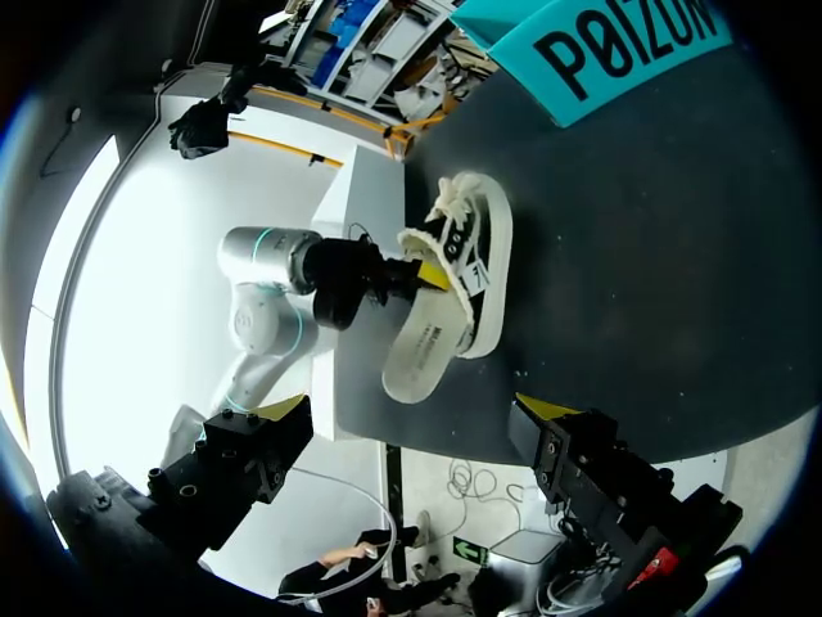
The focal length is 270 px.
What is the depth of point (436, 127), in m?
0.55
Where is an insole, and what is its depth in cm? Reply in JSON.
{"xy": [420, 354], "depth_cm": 29.2}
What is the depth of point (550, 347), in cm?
26.3
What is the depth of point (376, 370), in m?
0.57
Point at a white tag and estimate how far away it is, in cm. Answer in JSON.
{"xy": [475, 277], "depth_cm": 30.1}
